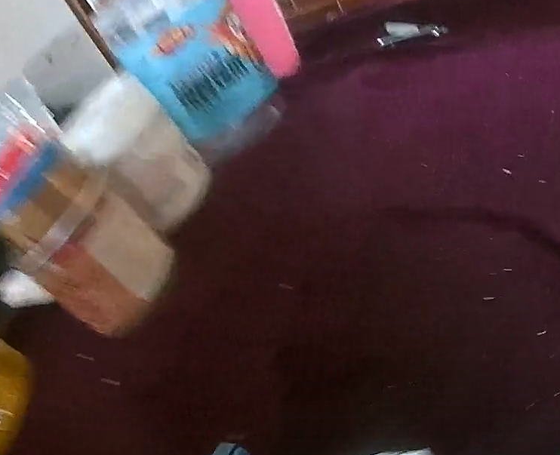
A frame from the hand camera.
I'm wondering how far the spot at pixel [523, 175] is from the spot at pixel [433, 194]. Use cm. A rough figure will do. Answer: 5 cm
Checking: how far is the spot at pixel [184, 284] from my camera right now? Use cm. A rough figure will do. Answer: 28 cm
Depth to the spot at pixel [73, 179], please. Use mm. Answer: 253 mm
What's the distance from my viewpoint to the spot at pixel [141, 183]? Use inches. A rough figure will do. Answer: 12 in
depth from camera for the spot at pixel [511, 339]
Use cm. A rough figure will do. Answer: 15 cm
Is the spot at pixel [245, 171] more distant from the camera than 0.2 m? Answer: yes
